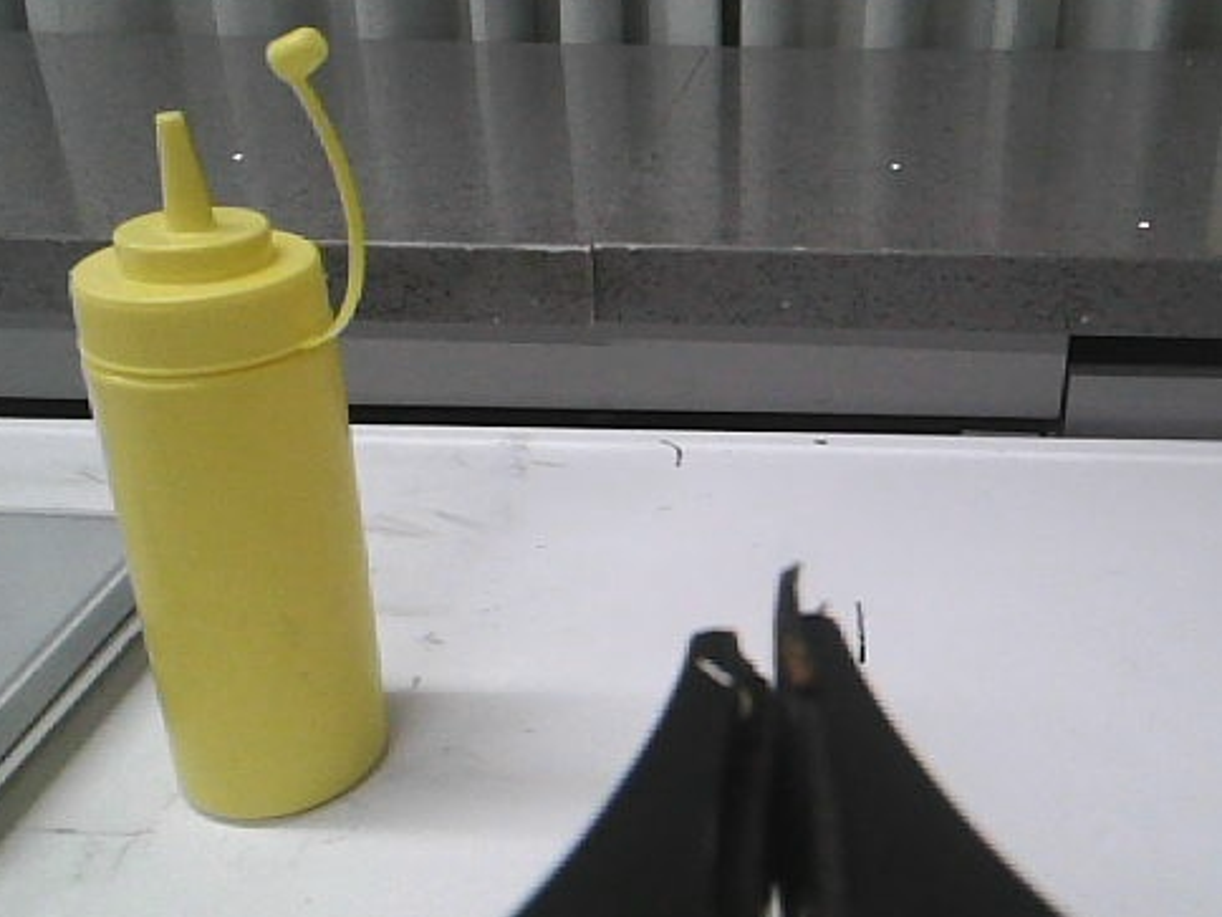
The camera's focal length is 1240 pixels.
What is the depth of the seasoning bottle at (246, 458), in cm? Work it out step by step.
Actual span ~ 18.3 cm
Edges: (206, 180), (299, 815)
Span in the image = sqrt((299 - 206)**2 + (815 - 180)**2) = 642 px
Depth = focal length * actual span / span in the image = 1240 * 18.3 / 642 = 35.3 cm
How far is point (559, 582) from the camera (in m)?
0.48
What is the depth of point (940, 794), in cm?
8.4
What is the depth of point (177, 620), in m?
0.34
